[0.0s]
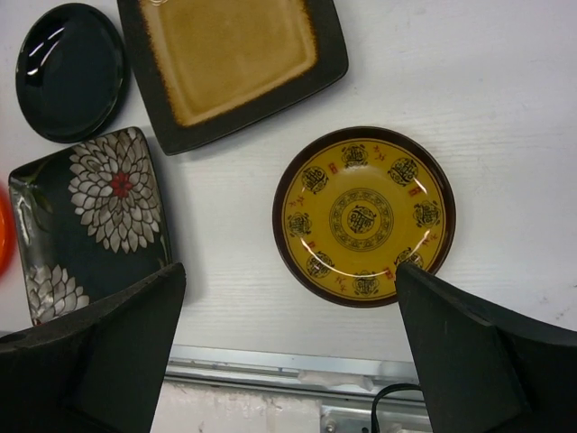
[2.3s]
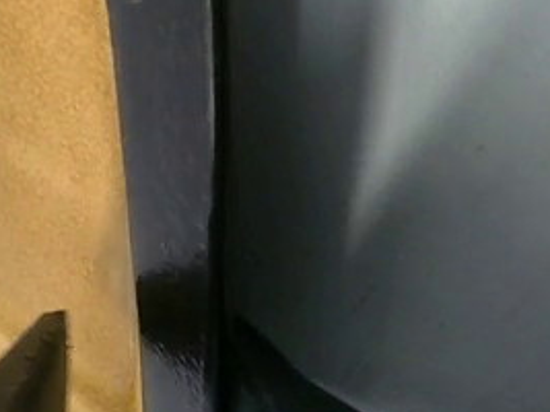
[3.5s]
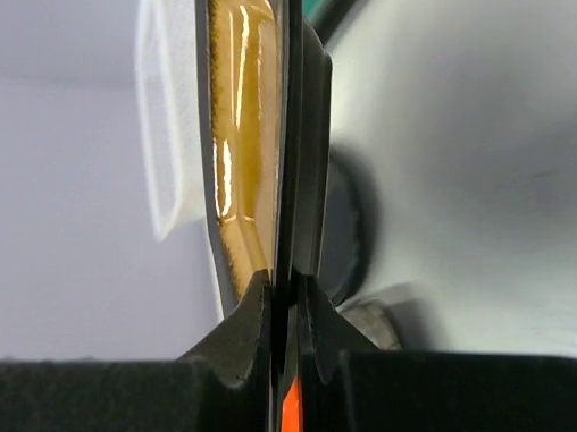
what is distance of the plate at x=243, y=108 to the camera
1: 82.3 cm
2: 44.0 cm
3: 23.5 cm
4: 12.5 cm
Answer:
3
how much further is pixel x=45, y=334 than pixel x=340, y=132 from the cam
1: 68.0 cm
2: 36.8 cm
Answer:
2
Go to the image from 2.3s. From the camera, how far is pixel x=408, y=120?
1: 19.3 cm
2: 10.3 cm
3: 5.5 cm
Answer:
2
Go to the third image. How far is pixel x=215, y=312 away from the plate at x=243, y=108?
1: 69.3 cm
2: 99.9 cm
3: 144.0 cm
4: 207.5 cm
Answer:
1
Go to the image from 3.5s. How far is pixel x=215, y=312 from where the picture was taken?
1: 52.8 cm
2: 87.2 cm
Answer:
2
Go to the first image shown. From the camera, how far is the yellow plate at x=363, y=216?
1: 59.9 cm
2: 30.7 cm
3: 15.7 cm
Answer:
2
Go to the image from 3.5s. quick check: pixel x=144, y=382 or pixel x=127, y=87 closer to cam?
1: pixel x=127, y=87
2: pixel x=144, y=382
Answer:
2
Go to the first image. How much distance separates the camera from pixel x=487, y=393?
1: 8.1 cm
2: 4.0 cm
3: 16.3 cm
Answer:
1
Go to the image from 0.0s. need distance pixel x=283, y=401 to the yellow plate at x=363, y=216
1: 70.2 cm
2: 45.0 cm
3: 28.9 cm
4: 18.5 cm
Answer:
4
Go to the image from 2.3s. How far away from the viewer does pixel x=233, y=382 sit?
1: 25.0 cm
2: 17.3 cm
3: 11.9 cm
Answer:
3
